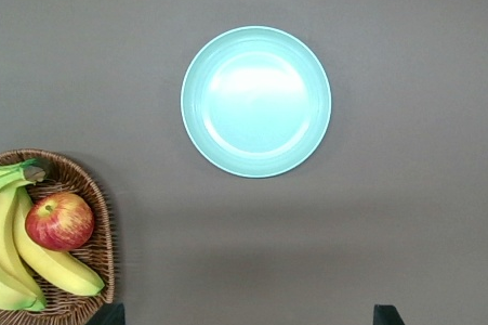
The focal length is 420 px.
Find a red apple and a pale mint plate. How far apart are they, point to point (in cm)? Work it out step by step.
Red apple: pixel (61, 220), depth ≈ 51.7 cm
Pale mint plate: pixel (255, 99), depth ≈ 57.1 cm
Offset in the image plane ≈ 28.6 cm
Depth offset = 57.1 − 51.7 = 5.4 cm
Distance = √(offset in the image plane² + depth offset²) = √(28.6² + 5.4²) = 29.1 cm
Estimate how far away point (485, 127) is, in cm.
58.5
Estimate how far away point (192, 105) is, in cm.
56.0
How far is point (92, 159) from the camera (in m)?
0.582
